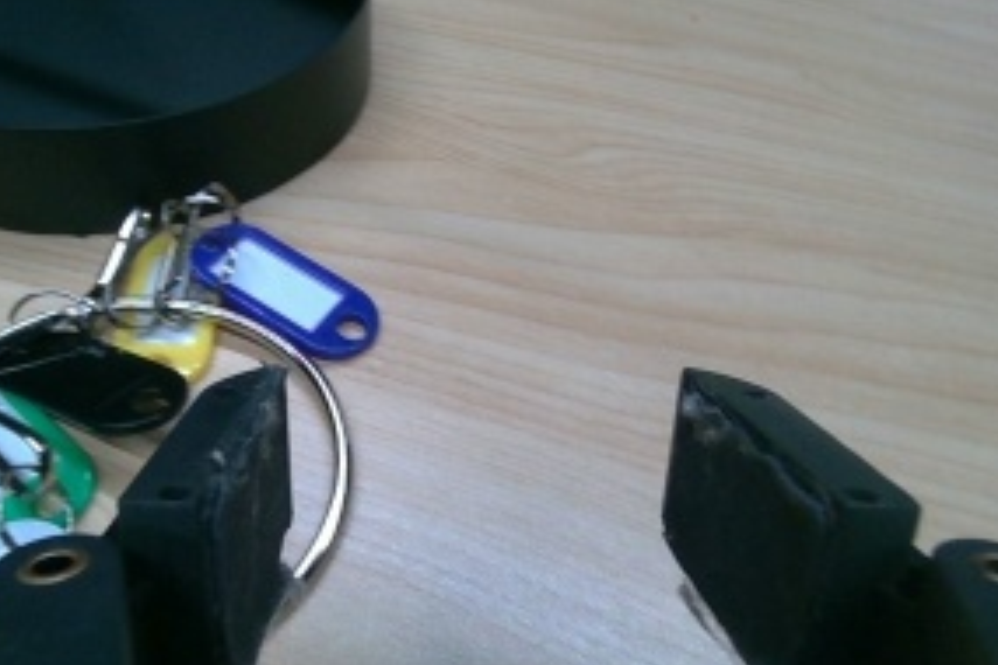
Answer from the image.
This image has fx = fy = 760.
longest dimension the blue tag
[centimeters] 4.8
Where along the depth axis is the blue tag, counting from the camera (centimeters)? 17.4
